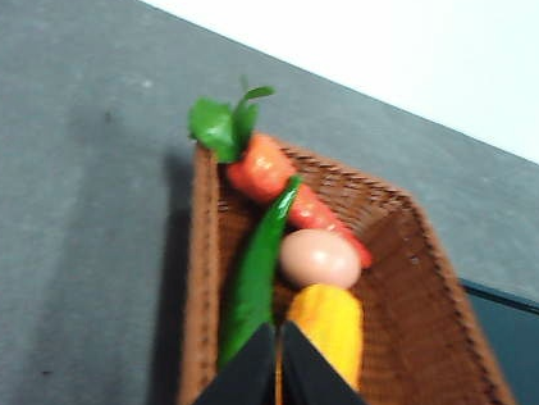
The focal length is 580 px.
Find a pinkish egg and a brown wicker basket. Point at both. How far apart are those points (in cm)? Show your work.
Pinkish egg: at (315, 255), depth ≈ 39.1 cm
Brown wicker basket: at (432, 380), depth ≈ 37.0 cm
Gap across the image ≈ 10.5 cm
Depth gap = 39.1 - 37.0 = 2.1 cm
Distance = sqrt(gap across the image^2 + depth gap^2) = sqrt(10.5^2 + 2.1^2) = 10.7 cm
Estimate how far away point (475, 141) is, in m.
0.917
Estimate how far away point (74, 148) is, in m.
0.442
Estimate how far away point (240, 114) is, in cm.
41.6
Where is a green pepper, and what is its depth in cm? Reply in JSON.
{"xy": [247, 312], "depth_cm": 32.5}
